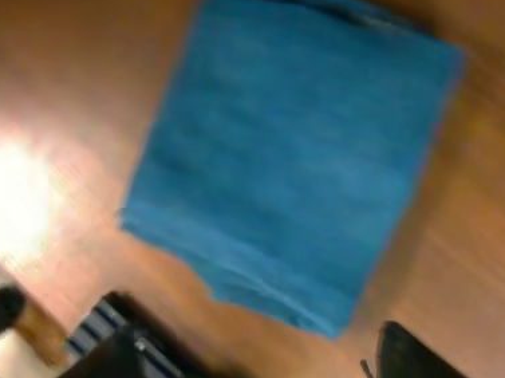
Input: In this picture, the cloth at <291, 140> is left of the gripper or right? Format: JSON
Output: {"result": "right"}
Input: Distance from the jaw tips to the cloth at <291, 140> along the approach axis in cm? Format: JSON
Output: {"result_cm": 22.4}
